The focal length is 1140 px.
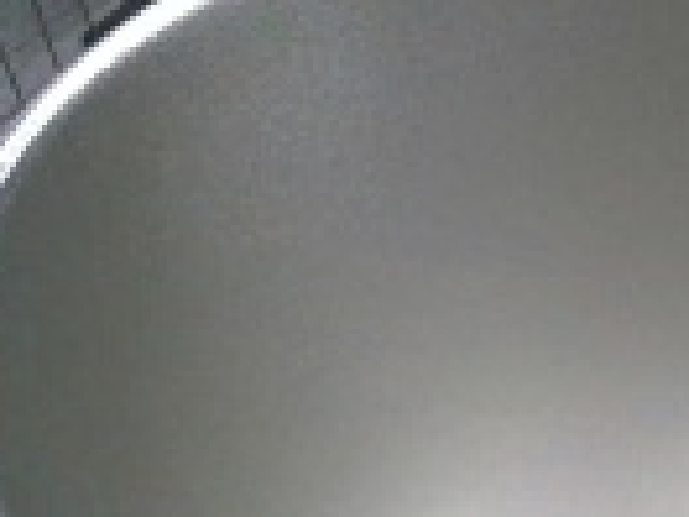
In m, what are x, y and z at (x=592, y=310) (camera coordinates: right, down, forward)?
(0.023, 0.005, 0.103)

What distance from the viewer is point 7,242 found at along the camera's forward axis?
7.0 cm

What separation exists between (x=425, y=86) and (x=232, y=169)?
0.017 metres

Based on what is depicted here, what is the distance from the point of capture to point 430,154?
93 millimetres

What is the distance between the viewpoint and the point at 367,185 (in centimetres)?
9.3

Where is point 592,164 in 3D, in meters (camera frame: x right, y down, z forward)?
(0.021, -0.008, 0.093)

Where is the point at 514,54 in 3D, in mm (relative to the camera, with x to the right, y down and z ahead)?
(14, -16, 89)

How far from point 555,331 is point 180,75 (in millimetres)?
44

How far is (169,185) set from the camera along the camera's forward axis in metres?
0.083

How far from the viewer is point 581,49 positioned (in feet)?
0.290

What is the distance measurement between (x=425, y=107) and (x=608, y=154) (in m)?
0.016

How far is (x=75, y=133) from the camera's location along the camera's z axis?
0.076m

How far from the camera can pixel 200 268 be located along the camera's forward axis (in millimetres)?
87

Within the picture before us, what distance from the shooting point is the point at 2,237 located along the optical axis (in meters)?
0.070

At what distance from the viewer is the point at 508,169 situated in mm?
94
